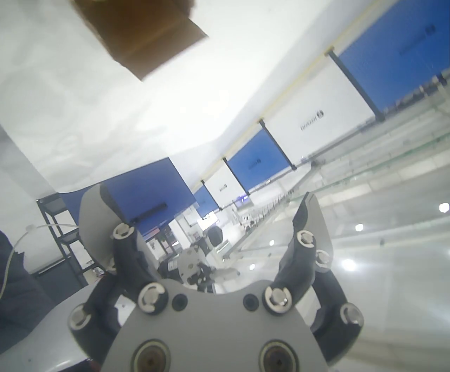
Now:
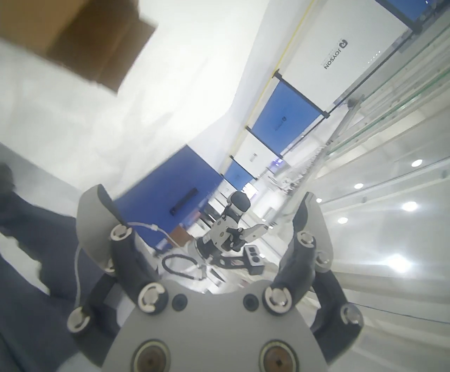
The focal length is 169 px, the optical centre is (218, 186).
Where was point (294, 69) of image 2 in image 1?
[276, 122]
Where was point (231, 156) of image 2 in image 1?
[202, 181]
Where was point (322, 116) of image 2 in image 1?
[290, 167]
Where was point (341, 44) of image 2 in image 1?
[318, 114]
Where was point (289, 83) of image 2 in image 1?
[270, 132]
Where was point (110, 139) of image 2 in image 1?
[99, 131]
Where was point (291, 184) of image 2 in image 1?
[251, 222]
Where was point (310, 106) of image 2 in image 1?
[282, 156]
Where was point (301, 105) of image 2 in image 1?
[275, 154]
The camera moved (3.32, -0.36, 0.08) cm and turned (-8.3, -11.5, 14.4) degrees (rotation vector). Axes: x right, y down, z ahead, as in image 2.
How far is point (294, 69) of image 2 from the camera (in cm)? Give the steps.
Same point in image 1: (276, 122)
Lens distortion: small
Corrected for the turn = (276, 122) rotated by (8.3, 11.5, -14.4) degrees = (298, 65)
Parallax in x = 298 - 294 = 4 px, too small to triangulate
Estimated depth: about 270.9 cm
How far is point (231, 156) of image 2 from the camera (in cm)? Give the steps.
Same point in image 1: (202, 181)
Lens distortion: small
Corrected for the turn = (202, 181) rotated by (8.3, 11.5, -14.4) degrees = (232, 156)
Parallax in x = 232 - 231 = 1 px, too small to triangulate
Estimated depth: about 540.9 cm
